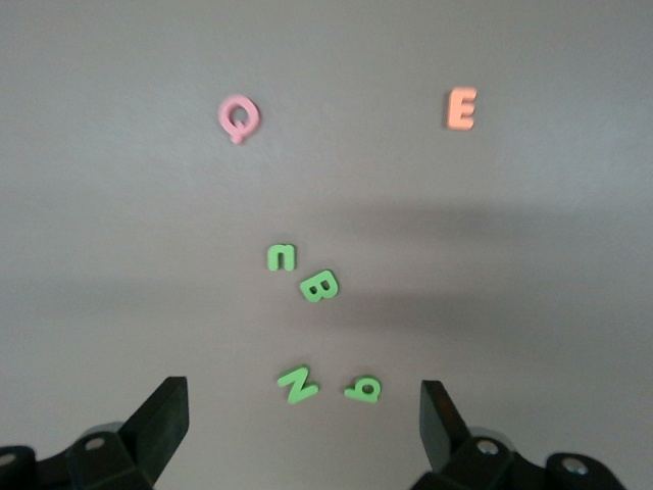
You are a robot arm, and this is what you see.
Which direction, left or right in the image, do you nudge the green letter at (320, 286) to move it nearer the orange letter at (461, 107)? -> right
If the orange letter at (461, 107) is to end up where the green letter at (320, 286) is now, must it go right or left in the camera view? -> left
